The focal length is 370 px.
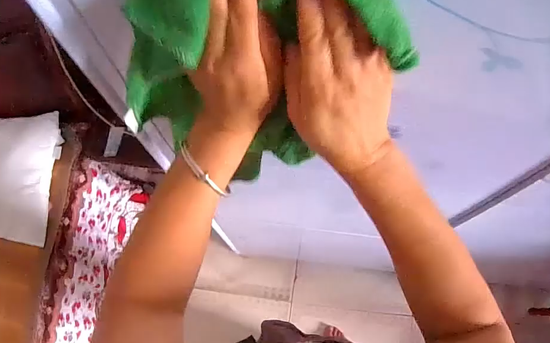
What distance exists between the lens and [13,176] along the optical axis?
3.351 feet

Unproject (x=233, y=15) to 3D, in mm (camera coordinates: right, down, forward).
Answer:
(-24, -102, 221)

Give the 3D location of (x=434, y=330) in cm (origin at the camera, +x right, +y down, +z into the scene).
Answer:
(15.4, 14.2, 29.7)

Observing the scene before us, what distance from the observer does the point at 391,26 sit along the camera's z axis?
20.3 centimetres

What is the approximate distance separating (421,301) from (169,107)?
29.7 centimetres

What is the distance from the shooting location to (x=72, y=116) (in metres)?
1.090

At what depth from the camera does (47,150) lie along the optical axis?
1029 millimetres

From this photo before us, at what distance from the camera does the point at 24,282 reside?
952 millimetres

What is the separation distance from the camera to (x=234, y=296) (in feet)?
4.787

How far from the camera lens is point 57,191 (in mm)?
1032

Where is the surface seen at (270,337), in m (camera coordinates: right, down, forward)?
(-0.004, 0.245, 0.504)

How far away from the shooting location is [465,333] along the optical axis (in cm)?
27.4

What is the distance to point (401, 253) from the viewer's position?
29.4 cm
